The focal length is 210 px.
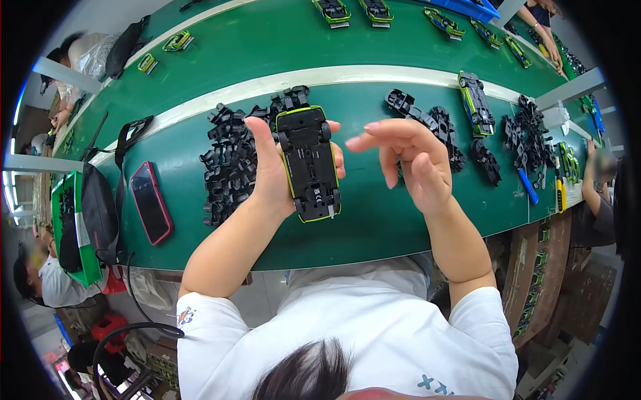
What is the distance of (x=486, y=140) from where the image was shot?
0.912 ft

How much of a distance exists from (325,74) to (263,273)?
101.2 cm

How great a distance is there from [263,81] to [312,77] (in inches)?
3.50

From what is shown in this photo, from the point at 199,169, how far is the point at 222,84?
0.177 metres

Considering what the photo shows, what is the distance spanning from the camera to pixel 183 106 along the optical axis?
0.318 meters

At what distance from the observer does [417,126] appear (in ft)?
0.481

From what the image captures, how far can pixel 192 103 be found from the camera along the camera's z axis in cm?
31.7

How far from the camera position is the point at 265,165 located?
7.78 inches

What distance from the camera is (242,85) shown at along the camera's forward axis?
1.006 ft

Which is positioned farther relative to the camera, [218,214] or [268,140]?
[218,214]

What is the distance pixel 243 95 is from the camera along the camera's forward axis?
30.6cm

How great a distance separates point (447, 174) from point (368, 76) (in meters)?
0.237

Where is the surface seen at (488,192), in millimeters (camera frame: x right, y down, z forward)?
(332, -28, 287)

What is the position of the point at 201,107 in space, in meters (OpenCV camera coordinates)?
(-0.215, -0.191, 0.313)

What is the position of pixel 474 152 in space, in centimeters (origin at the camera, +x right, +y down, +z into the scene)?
(28.9, -10.0, 27.8)

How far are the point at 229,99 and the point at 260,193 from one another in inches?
8.72

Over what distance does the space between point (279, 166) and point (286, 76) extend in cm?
21.5

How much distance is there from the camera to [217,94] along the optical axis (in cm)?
31.1

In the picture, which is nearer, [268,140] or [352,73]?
[268,140]

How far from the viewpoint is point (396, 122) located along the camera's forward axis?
5.85 inches
